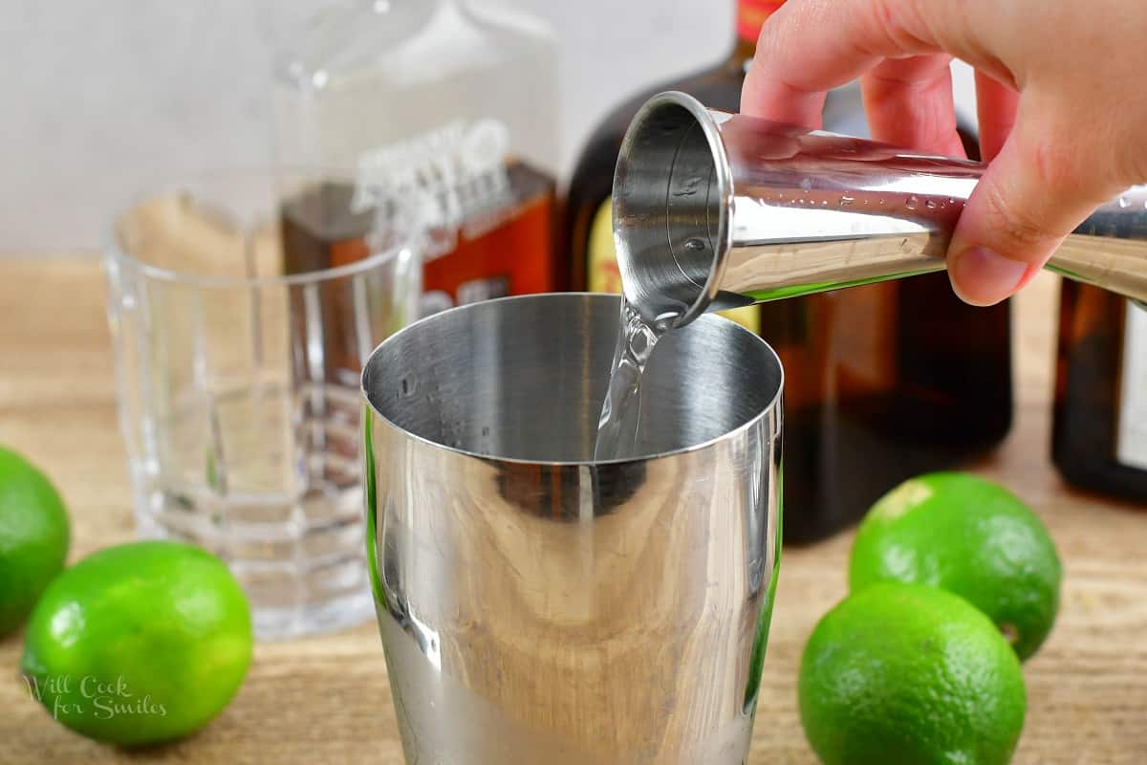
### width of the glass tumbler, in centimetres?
Approx. 7.8 cm

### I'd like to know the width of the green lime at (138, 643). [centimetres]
Approx. 4.5 cm

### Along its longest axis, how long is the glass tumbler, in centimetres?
Approx. 12.1 cm

